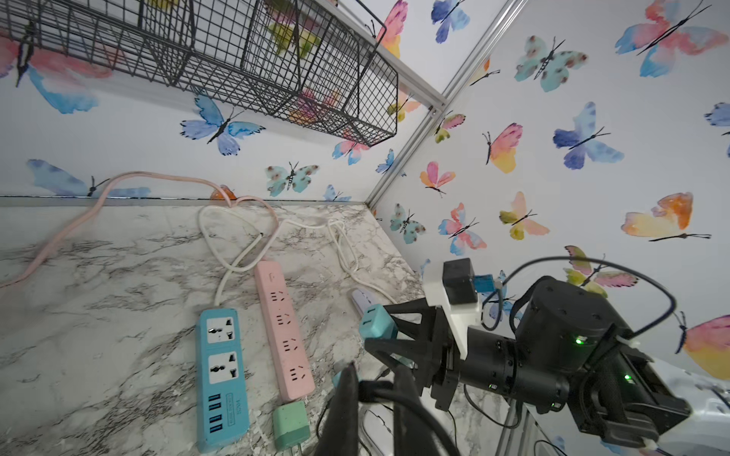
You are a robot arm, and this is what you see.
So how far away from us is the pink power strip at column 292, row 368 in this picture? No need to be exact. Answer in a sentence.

From where the picture was taken, the pink power strip at column 292, row 368 is about 40 cm away.

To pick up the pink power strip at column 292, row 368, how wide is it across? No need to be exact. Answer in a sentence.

The width across the pink power strip at column 292, row 368 works out to 5 cm.

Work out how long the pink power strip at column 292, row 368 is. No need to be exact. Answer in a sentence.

The physical length of the pink power strip at column 292, row 368 comes to roughly 23 cm.

